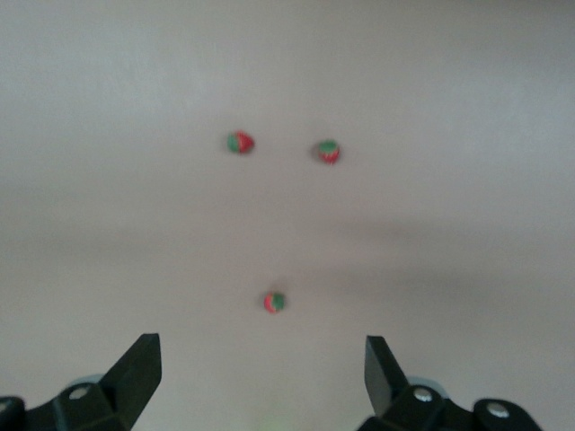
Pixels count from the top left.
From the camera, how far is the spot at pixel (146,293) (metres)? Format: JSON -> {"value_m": 0.574}
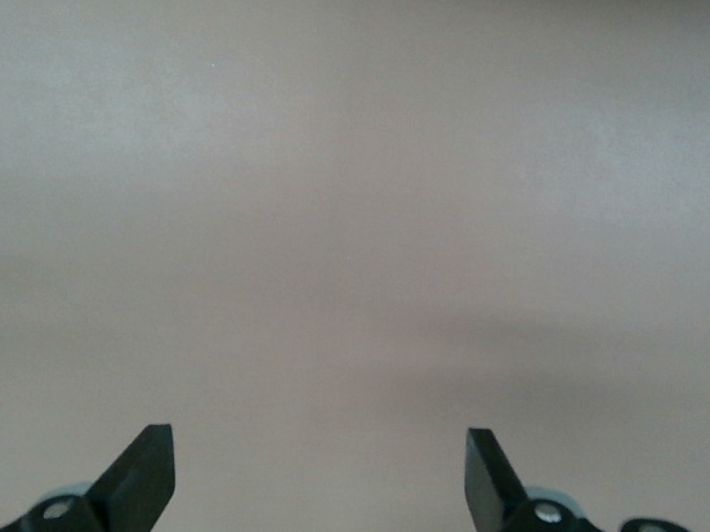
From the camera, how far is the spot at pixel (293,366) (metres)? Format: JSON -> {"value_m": 0.588}
